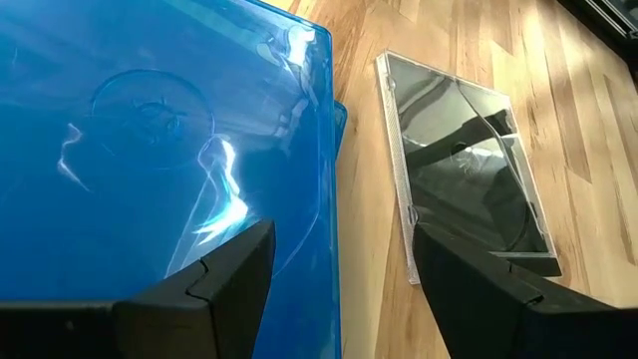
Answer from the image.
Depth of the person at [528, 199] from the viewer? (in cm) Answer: Can't see any person
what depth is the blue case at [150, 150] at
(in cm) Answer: 11.9 cm
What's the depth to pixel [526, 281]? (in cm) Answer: 6.7 cm
